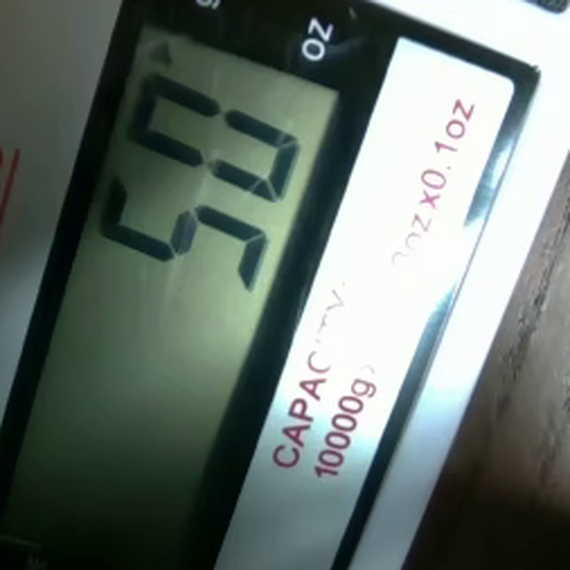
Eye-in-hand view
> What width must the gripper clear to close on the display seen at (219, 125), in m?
0.019m
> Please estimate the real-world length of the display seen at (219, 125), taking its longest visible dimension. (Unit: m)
0.053m
